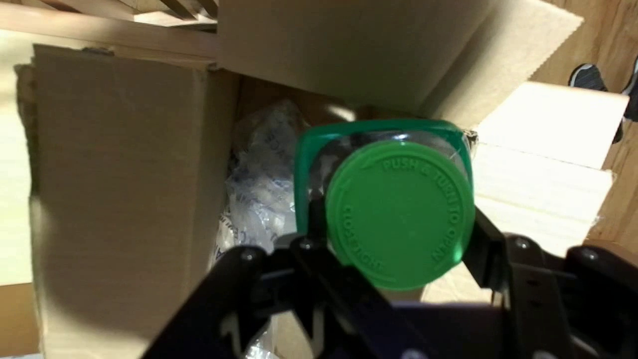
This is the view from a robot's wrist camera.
The real width of the green cap is roughly 0.057m.
The distance from the camera to the green cap comes out to 0.138m.
